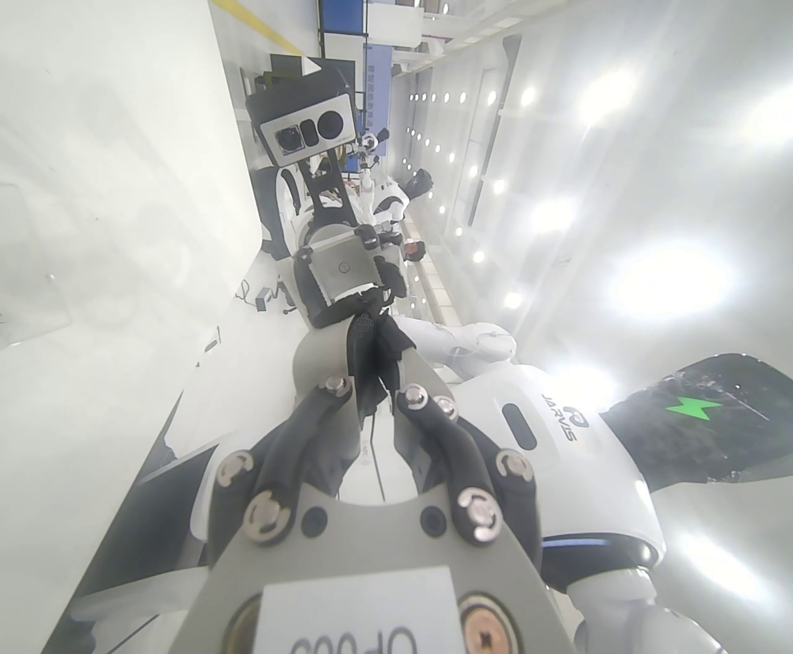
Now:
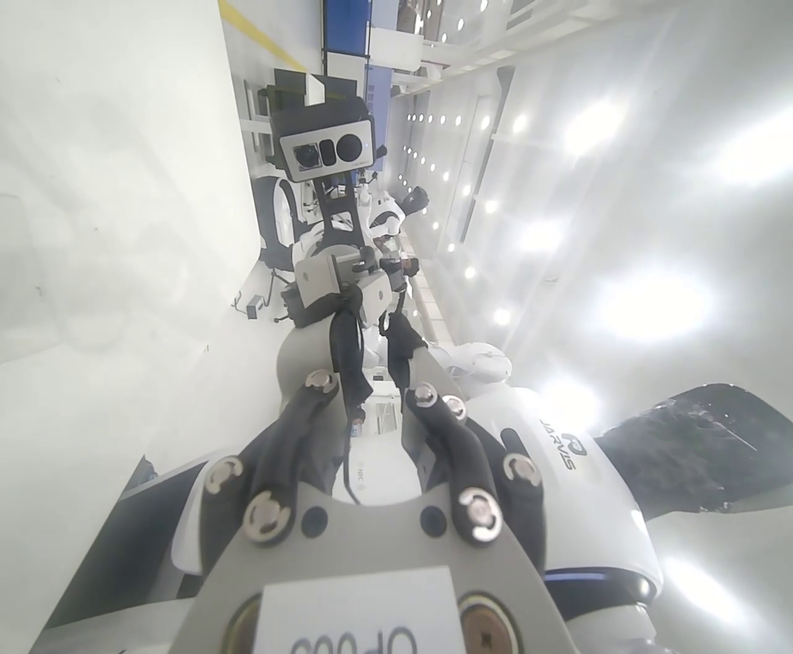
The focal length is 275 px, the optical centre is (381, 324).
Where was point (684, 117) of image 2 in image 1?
[706, 79]
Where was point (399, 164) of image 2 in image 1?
[403, 147]
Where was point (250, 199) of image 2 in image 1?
[249, 189]
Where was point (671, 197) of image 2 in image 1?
[691, 166]
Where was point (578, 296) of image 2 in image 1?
[591, 276]
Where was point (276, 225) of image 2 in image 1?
[279, 217]
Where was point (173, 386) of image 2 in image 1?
[183, 370]
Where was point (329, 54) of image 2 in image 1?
[326, 35]
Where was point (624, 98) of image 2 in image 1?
[640, 62]
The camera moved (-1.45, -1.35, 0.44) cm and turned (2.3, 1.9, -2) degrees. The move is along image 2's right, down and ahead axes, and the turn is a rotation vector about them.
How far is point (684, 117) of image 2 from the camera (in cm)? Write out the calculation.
In image 1: (706, 79)
Lens distortion: small
Corrected for the turn = (706, 79) rotated by (-2.3, -1.9, 2) degrees = (683, 117)
Disparity in x = 683 - 684 = -1 px, too small to triangulate
Depth ≈ 319.5 cm
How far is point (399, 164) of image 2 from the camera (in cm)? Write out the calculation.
In image 1: (403, 147)
Lens distortion: small
Corrected for the turn = (403, 147) rotated by (-2.3, -1.9, 2) degrees = (399, 163)
Disparity in y = 163 - 164 = -1 px, too small to triangulate
Depth ≈ 664.1 cm
